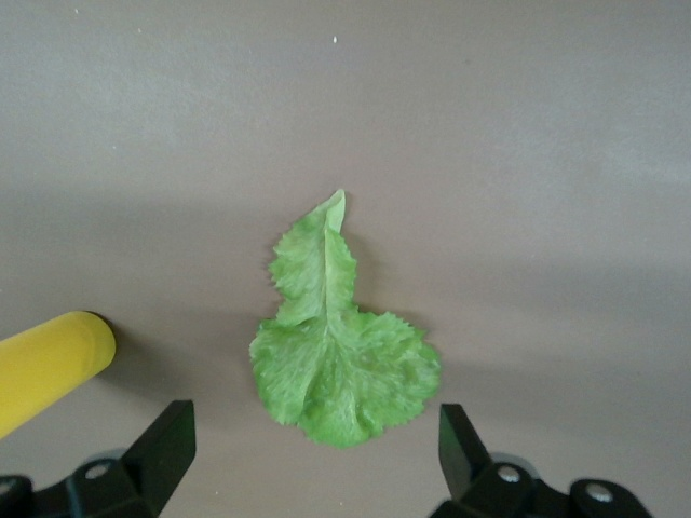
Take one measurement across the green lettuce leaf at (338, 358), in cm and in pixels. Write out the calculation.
True span ~ 14.8 cm
Edges: (274, 247), (382, 433)
Apparent span = sqrt((382 - 274)**2 + (433 - 247)**2) = 215 px
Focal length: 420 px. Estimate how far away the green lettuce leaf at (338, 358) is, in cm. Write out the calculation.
Depth = focal length * true span / apparent span = 420 * 14.8 / 215 = 28.9 cm
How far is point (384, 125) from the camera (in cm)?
25.3
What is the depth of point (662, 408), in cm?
27.6
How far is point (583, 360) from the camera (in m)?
0.274
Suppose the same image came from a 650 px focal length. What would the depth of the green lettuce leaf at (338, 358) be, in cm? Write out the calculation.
Depth = focal length * true span / apparent span = 650 * 14.8 / 215 = 44.7 cm
